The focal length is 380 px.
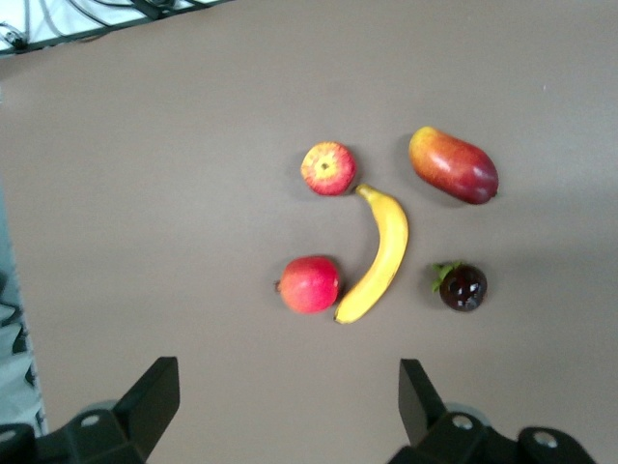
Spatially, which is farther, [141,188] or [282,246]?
[141,188]

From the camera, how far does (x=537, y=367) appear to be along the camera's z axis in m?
0.497

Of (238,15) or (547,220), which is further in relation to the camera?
(238,15)

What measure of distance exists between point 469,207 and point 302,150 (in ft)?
0.787

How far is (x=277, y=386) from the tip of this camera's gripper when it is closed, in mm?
444

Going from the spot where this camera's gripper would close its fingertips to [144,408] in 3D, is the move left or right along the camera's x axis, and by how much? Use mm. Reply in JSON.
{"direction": "left", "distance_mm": 44}

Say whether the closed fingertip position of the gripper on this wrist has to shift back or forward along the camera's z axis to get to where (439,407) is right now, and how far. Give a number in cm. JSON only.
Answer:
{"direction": "back", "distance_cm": 4.8}

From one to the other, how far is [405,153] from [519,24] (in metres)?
0.206

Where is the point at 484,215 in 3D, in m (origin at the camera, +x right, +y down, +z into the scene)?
(0.227, -0.028, 0.491)

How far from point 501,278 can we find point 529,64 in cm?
27.4

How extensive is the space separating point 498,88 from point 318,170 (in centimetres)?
25.4

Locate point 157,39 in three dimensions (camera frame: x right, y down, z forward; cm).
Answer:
(-23.1, -29.5, 55.6)

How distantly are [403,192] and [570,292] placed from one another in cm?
25.0

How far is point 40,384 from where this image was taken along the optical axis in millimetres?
662

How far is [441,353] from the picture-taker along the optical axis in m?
0.520

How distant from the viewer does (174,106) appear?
0.561 meters

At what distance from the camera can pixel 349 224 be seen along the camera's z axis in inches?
20.78

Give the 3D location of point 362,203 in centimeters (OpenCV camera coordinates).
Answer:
(7.0, -4.5, 52.1)

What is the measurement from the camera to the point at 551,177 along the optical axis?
471 millimetres

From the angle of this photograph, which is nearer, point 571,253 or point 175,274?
point 571,253

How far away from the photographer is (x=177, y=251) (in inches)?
22.98

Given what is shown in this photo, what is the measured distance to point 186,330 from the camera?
0.594 m

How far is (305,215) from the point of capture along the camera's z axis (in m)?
0.538

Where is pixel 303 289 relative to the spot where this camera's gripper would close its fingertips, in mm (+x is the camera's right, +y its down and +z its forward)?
(0, 6, 317)

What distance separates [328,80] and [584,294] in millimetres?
438

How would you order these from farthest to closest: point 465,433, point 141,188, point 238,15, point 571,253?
point 141,188 → point 238,15 → point 571,253 → point 465,433

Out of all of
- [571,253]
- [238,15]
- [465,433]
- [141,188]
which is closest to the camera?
[465,433]
